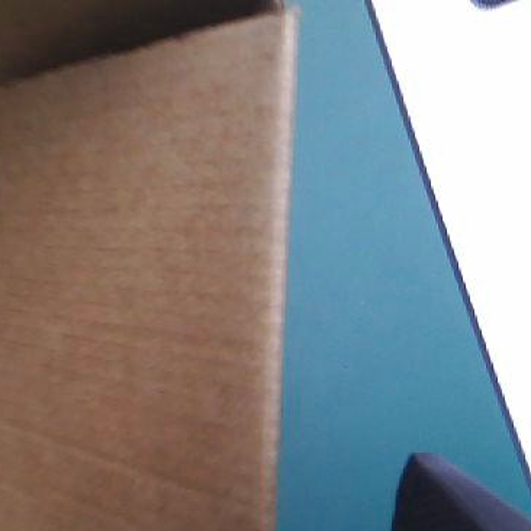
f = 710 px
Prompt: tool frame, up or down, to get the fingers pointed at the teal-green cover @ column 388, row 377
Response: Down.

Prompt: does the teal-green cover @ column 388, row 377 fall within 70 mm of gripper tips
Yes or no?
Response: No.

